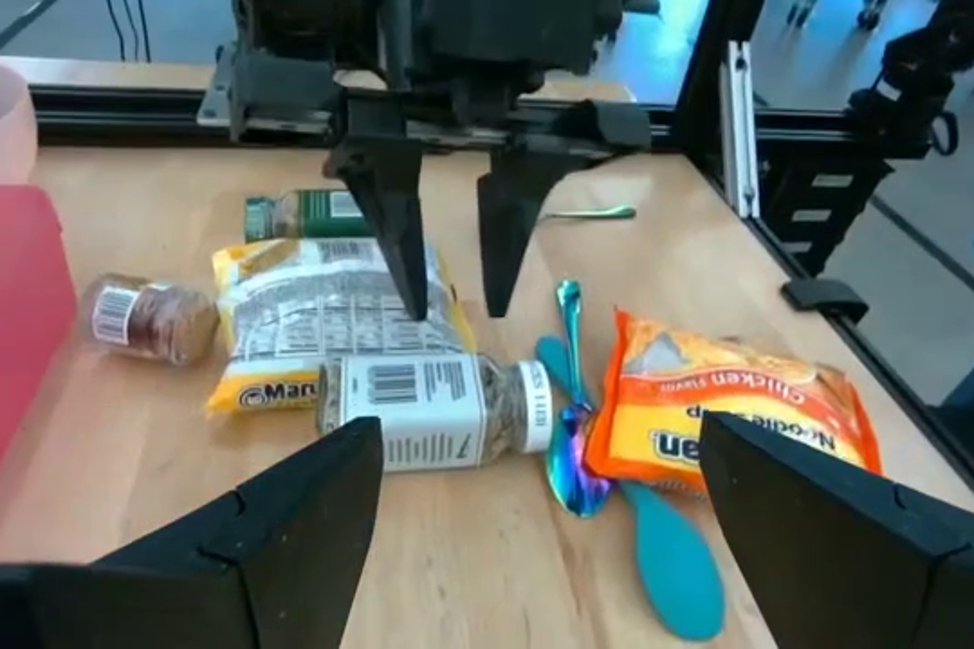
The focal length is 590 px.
[request] Asked to hand over the right-hand one of the two as seen in the picture, which would you give, the packet at pixel column 311, row 309 or the seasoning jar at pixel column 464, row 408?
[reply] the seasoning jar
[request] Starting at the packet at pixel column 311, row 309 in the picture, which horizontal direction leads away from the seasoning jar, left or right?
[reply] left
[request] After rotating the image 180 degrees, would the seasoning jar be shown higher than the packet at pixel column 311, row 309?
[reply] yes
[request] A curtain is raised over the photo from its bottom edge. Which of the packet at pixel column 311, row 309 or the seasoning jar gets covered first?
[reply] the seasoning jar
